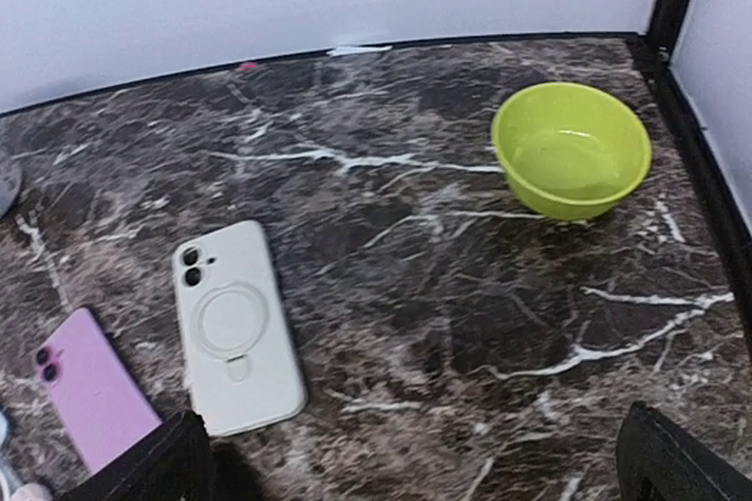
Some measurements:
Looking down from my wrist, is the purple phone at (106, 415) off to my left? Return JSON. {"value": true}
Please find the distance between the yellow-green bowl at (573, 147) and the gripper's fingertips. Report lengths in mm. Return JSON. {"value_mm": 317}
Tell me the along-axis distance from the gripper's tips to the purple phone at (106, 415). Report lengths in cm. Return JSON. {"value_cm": 11.9}
